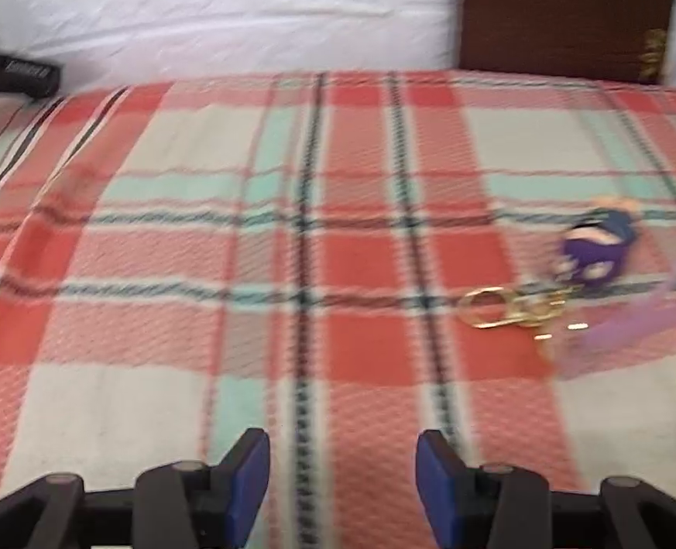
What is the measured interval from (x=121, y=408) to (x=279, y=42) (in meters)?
0.310

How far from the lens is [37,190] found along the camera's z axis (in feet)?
0.957

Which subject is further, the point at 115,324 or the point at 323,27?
the point at 323,27

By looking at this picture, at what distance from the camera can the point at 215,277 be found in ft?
0.782

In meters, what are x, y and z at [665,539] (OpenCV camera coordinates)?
(0.052, 0.041, 0.073)

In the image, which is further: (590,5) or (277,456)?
(590,5)

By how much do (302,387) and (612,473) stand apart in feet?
0.361

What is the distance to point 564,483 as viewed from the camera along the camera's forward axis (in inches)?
6.54

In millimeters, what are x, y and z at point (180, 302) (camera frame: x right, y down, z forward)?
(-64, 11, 227)

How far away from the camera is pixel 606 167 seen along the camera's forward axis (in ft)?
0.960

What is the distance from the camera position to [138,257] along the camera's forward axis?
0.248 m

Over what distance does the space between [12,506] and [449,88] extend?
35.8cm

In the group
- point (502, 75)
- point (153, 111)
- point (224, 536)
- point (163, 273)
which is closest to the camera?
point (224, 536)

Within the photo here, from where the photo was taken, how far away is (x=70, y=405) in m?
0.191

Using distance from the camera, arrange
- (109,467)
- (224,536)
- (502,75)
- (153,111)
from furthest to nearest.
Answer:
(502,75) > (153,111) > (109,467) > (224,536)

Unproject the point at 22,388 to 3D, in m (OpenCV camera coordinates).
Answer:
(-0.122, 0.042, 0.197)

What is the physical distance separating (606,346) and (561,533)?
0.435ft

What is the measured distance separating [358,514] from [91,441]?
0.309 ft

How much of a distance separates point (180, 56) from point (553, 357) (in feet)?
1.147

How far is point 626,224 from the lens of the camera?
0.232 metres

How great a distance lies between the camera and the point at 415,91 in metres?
0.366

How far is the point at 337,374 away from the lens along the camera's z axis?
7.92 inches

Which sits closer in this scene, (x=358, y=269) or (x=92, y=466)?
(x=92, y=466)
